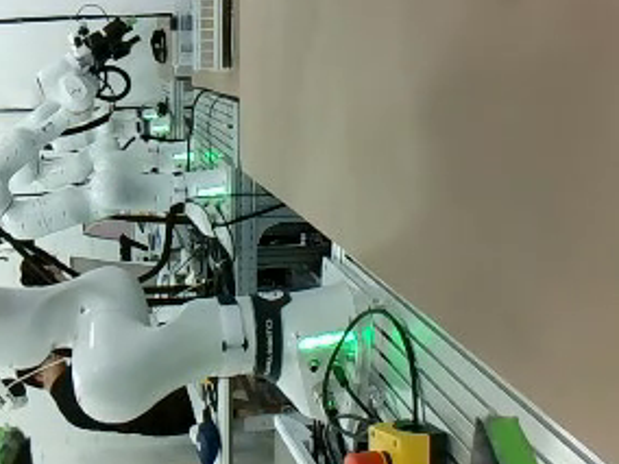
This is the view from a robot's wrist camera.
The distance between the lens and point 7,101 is 5.326 m.
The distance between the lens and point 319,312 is 1.071 m.
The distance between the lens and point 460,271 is 0.484 m.
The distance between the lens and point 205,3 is 2.353 m.
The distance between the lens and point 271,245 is 2.134 m.
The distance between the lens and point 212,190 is 2.279 m.
